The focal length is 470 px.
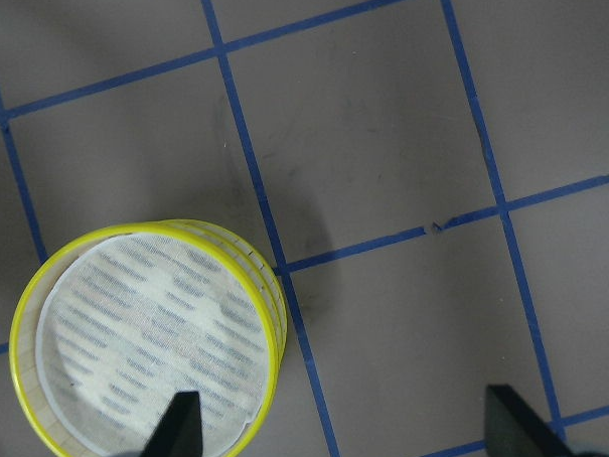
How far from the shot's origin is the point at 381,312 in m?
0.49

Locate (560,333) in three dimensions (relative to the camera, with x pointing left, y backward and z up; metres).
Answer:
(-0.271, -0.490, -0.111)

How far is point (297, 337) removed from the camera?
498 mm

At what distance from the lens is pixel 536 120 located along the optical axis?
478 millimetres

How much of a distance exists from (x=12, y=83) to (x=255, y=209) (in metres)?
0.29

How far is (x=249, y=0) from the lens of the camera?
1.573 feet

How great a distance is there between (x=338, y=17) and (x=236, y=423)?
406 millimetres

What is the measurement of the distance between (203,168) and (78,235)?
0.15 m

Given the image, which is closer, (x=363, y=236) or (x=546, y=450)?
(x=546, y=450)

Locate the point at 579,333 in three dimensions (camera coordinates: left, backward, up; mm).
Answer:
(-291, -489, -111)

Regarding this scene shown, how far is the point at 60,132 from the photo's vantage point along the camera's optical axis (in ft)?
1.61

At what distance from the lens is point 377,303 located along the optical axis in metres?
0.49

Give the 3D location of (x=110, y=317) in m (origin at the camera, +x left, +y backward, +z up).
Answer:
(0.171, -0.412, -0.079)

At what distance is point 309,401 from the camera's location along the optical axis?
1.645 feet

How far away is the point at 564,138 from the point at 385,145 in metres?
0.19

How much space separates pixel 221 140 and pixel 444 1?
27.1 centimetres

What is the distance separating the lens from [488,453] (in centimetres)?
14.4

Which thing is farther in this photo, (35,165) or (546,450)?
(35,165)

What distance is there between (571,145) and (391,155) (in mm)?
187

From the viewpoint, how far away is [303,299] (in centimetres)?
49.5

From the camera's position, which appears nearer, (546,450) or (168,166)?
(546,450)
